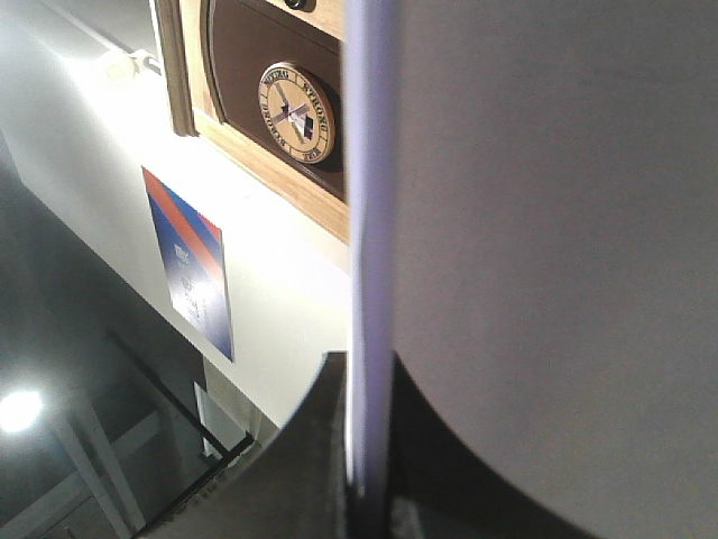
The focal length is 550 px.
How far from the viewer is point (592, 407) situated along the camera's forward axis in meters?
0.303

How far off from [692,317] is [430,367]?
200mm

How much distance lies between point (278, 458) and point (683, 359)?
0.948 feet

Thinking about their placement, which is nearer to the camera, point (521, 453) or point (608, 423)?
point (608, 423)

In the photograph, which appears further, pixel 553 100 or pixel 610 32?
pixel 610 32

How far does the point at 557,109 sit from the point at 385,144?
0.111m

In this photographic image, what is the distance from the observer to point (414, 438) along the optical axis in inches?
3.19

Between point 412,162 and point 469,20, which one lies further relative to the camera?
point 412,162

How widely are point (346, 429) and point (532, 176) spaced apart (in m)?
0.140

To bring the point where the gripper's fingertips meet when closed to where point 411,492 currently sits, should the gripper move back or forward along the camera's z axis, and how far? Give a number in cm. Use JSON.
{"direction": "back", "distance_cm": 5.3}

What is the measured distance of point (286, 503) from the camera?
0.064 m

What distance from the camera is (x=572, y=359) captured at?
25.1 cm

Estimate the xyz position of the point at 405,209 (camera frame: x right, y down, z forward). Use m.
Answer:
(0.030, -0.028, 0.381)

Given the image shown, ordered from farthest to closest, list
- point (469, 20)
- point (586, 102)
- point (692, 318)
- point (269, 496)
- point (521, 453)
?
1. point (521, 453)
2. point (692, 318)
3. point (469, 20)
4. point (586, 102)
5. point (269, 496)

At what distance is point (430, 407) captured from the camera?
0.091m

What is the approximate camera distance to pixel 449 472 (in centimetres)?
7.3

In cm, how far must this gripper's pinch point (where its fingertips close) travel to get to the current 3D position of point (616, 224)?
12.7

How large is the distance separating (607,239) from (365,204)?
0.496 feet

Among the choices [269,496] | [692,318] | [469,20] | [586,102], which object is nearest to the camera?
[269,496]

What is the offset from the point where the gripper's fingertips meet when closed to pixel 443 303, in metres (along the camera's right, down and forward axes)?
(0.054, 0.005, 0.248)

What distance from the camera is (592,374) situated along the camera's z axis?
10.38 inches

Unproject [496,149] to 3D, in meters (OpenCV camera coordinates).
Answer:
(0.050, -0.038, 0.207)

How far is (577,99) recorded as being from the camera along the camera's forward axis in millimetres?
163

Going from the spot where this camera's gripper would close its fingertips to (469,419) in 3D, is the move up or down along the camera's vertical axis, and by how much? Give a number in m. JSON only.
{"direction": "down", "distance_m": 0.096}

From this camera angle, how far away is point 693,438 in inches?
14.11

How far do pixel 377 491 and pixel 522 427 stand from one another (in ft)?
1.039

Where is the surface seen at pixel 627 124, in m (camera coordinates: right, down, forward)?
(0.089, -0.042, 0.187)
